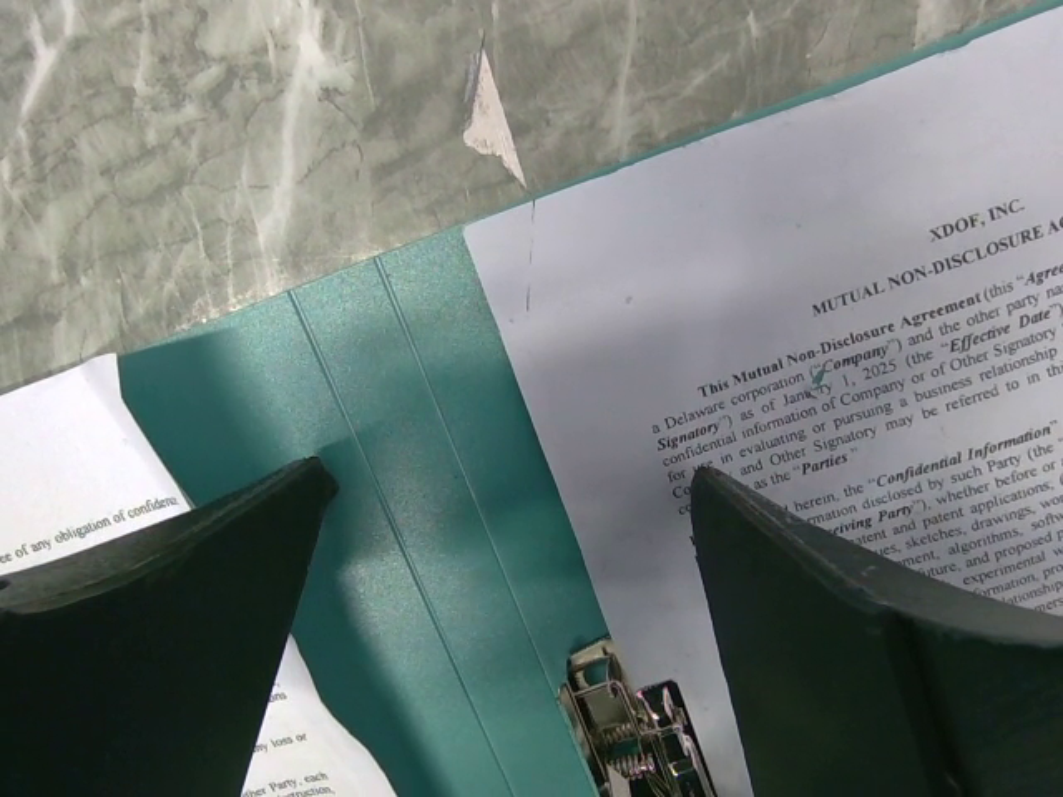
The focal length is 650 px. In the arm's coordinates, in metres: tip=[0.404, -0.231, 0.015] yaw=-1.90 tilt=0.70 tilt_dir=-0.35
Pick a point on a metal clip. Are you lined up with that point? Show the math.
Metal clip: pixel (636, 739)
Spot straight below the gripper: (503, 476)
Error right in the picture ~ 0.034 m
Error up in the picture ~ -0.069 m
Picture right, in the arm's axes = (cos(yaw), sin(yaw)) = (cos(-1.90), sin(-1.90)) = (-0.323, -0.946)
Picture up, in the arm's axes = (-sin(yaw), cos(yaw)) = (0.946, -0.323)
Move = error right * picture right + error up * picture up = 0.034 * (-0.323, -0.946) + (-0.069) * (0.946, -0.323) = (-0.076, -0.010) m
Target = tip + move = (0.404, -0.231) + (-0.076, -0.010) = (0.328, -0.241) m
Length of the move = sqrt((-0.076)**2 + (-0.010)**2) = 0.077 m
Lined up (within 0.02 m)? 0.077 >= 0.02, so no
